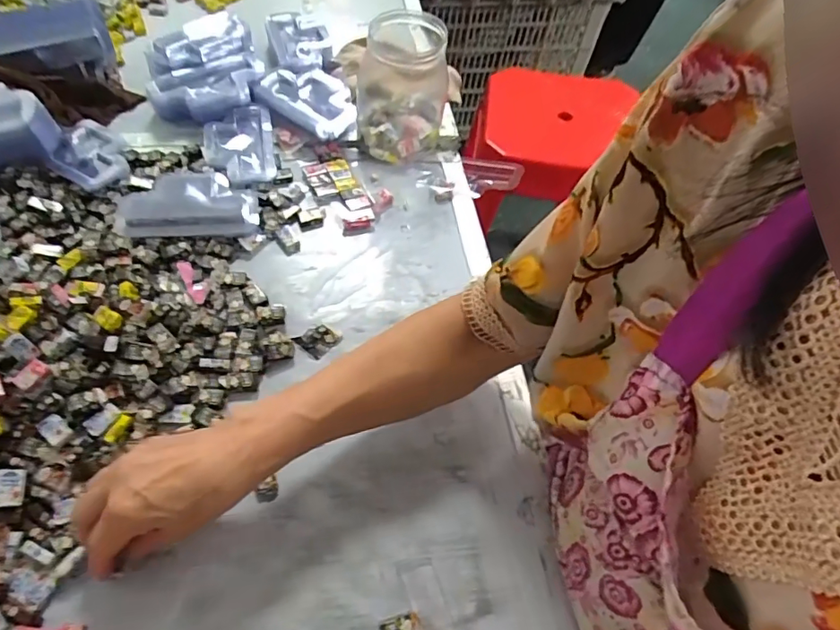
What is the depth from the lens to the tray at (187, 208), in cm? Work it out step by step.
Edge pixels: (118, 205), (257, 204)
Real span parallel to the image plane ≈ 14.5 cm
Span in pixels = √((257 − 118)² + (205 − 204)²) = 139 px
Focal length ≈ 520 px
Distance from the camera = focal length × real span / span in pixels = 520 × 14.5 / 139 = 54.2 cm
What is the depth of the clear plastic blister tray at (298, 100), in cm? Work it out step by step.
Edge pixels: (270, 73), (353, 125)
Real span parallel to the image plane ≈ 12.0 cm
Span in pixels = √((353 − 270)² + (125 − 73)²) = 98 px
Distance from the camera = focal length × real span / span in pixels = 520 × 12.0 / 98 = 63.7 cm
